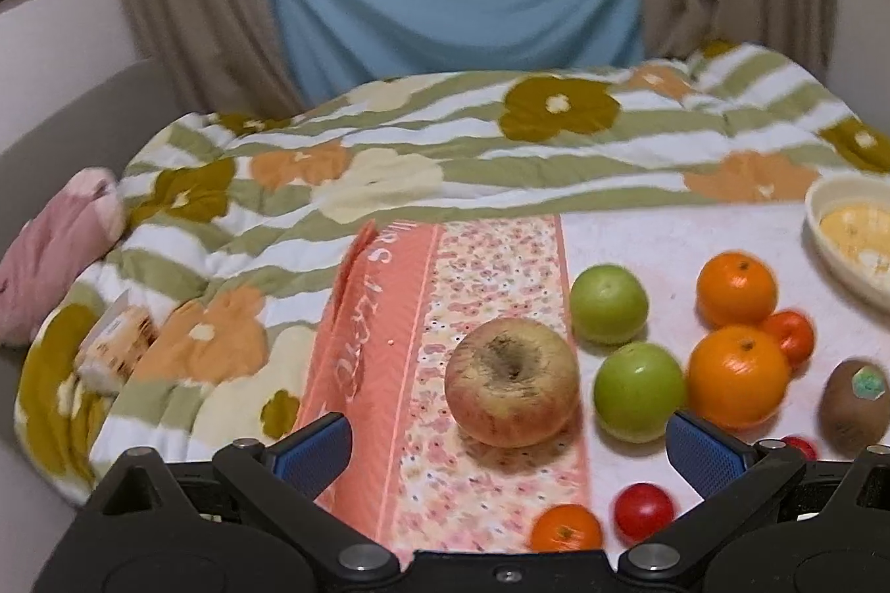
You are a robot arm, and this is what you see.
(1) After turning the image a quarter turn counterclockwise, would the kiwi sit above or below the yellow-red apple?
Solution: above
(2) If a printer prints this photo starting from its top edge, which of the tomato located at x=642, y=511 or the yellow-red apple gets printed first?
Solution: the yellow-red apple
(3) With the least rotation, the arm should get the kiwi off the edge of the image. Should the camera yaw right or left?
Solution: left
(4) If the small mandarin located at x=737, y=288 and the yellow-red apple were packed in a box in reverse order from how the photo shows them, which side would the small mandarin located at x=737, y=288 be on, left or right?
Solution: left
(5) Scrolling through this picture from its upper end, which of the kiwi or the tomato located at x=642, y=511 do you come across first?
Solution: the kiwi
(6) For someone facing the lens head-on, which arm, left or right, could reach the tomato located at x=642, y=511 without crossing their body?
Solution: left
